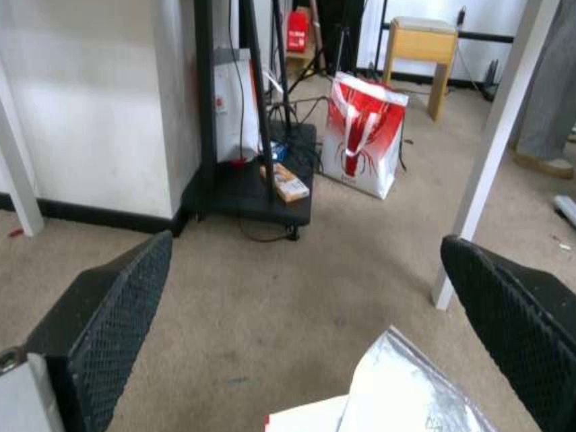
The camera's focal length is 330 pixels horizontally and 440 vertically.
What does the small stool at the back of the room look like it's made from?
Light-coloured wood
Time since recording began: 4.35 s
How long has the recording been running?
4.35 seconds
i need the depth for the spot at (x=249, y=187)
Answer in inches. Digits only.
44.0
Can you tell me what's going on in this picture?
Two dark gripper fingers reach over a beige carpeted floor in a cluttered room, with a black wheeled stand, a white bag with a red lobster on it, and a small stool further back.
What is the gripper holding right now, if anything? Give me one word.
Nothing
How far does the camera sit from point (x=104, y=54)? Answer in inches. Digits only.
32.3
